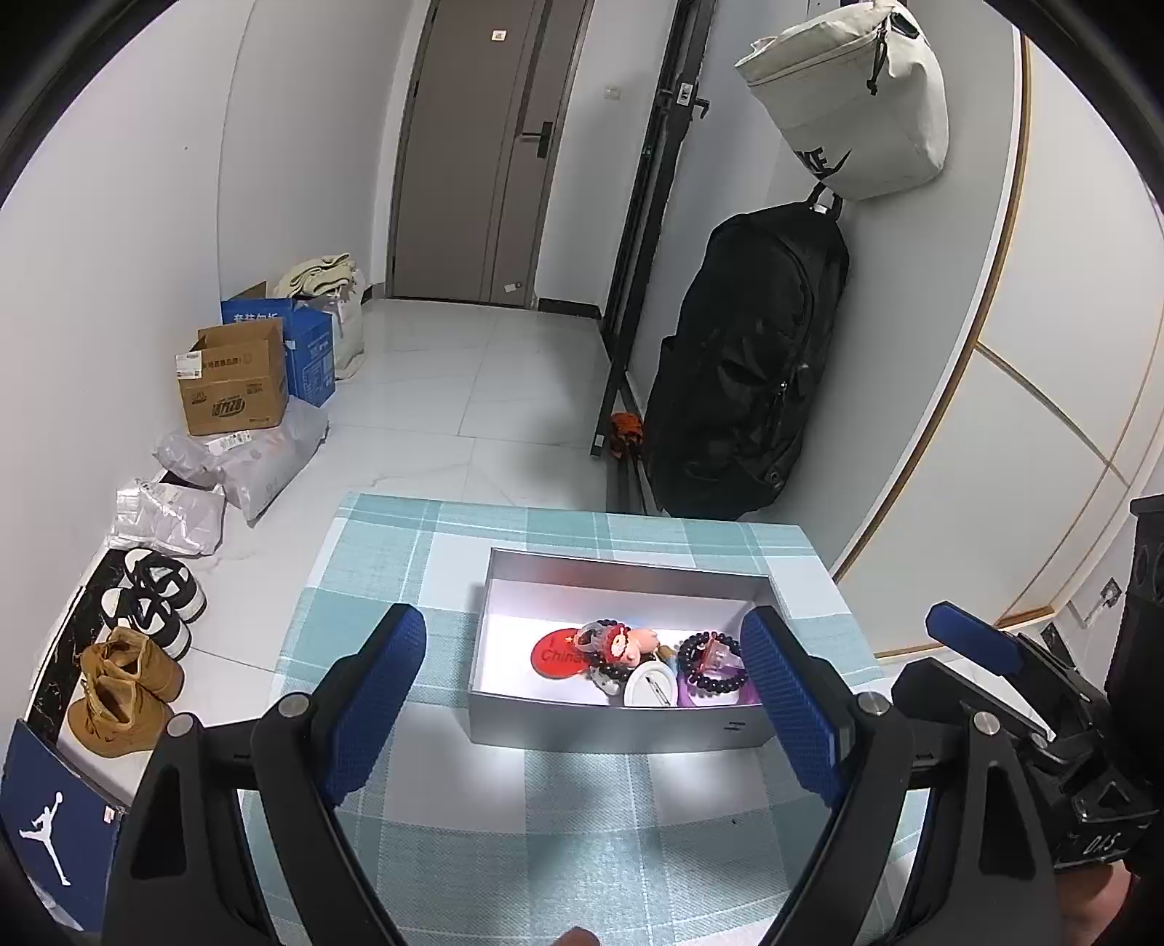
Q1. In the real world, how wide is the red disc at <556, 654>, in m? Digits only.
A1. 0.030

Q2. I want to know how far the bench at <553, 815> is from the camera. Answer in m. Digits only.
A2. 0.191

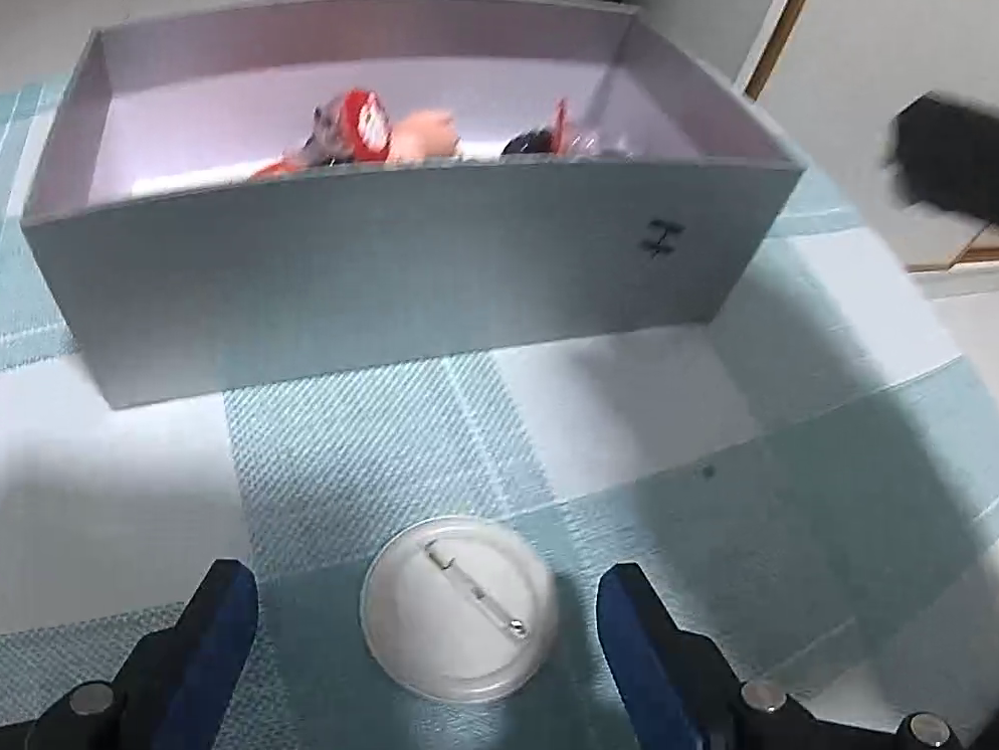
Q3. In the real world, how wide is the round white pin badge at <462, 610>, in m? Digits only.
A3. 0.044

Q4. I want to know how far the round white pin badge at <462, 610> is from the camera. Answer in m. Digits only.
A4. 0.128

